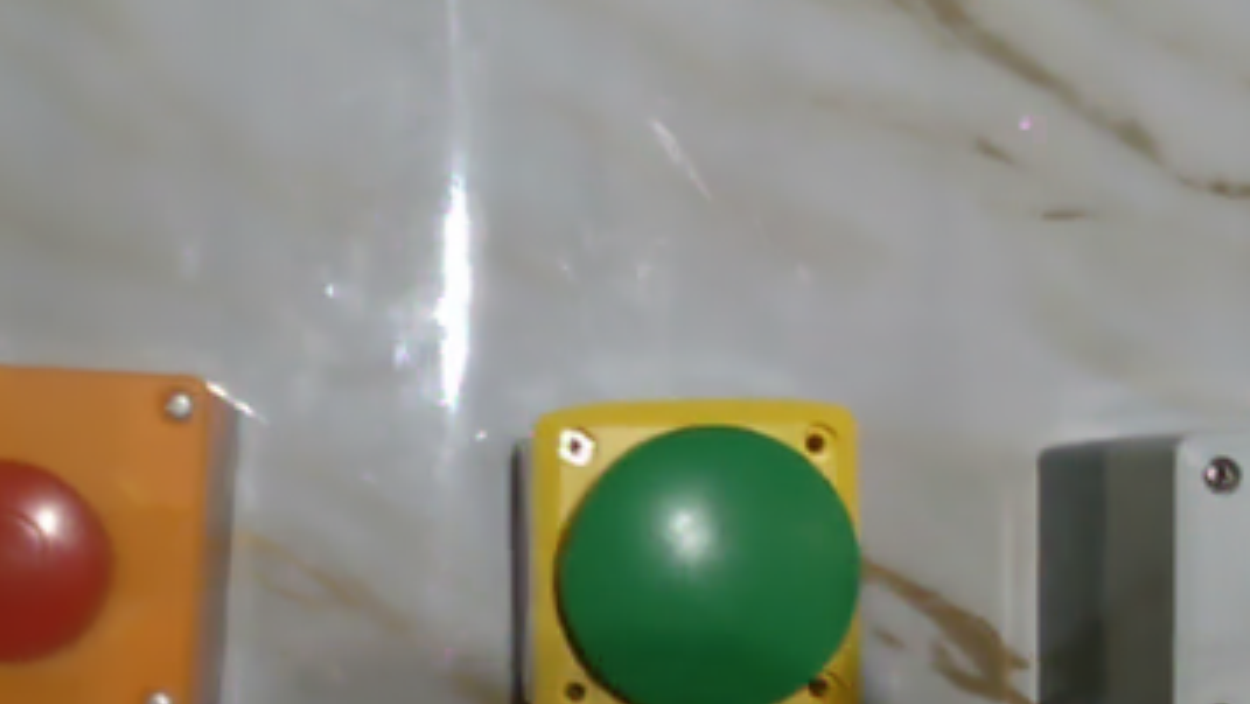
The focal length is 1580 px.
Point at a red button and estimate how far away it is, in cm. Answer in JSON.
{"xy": [5, 558], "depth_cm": 31.1}
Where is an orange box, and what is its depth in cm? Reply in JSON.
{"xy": [43, 474], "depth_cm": 31.7}
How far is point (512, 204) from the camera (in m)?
0.40
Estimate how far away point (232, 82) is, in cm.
40.1
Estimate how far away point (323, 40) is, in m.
0.40
